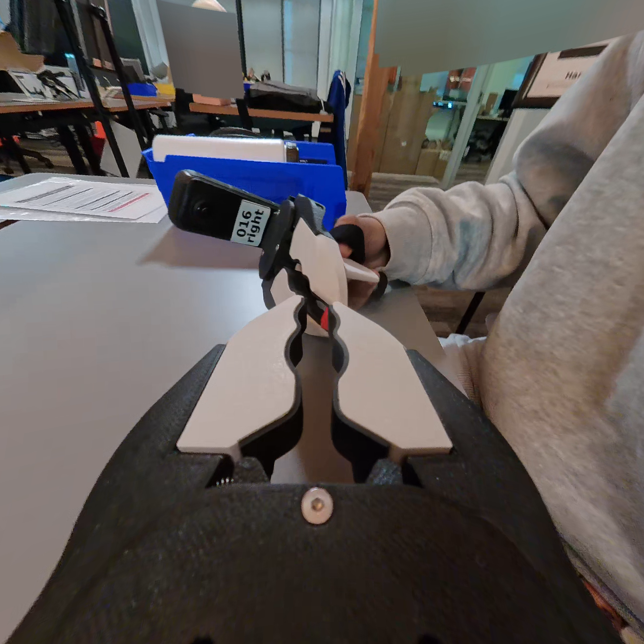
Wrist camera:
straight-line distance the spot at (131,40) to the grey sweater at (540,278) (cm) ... 635
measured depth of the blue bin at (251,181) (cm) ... 40
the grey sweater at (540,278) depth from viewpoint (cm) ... 24
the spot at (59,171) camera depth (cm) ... 307
